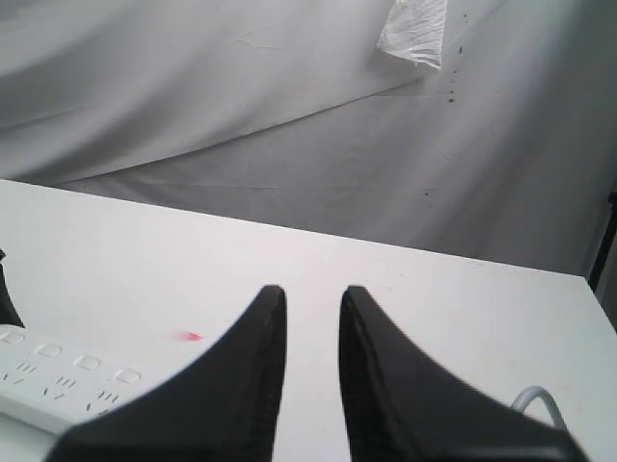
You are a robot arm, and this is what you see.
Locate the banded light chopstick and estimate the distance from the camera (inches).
This photo doesn't show any banded light chopstick.
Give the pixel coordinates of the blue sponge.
There isn't a blue sponge in this view.
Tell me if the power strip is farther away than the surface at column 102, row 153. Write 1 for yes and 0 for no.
0
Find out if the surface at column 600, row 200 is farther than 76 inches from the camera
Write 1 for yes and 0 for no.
0
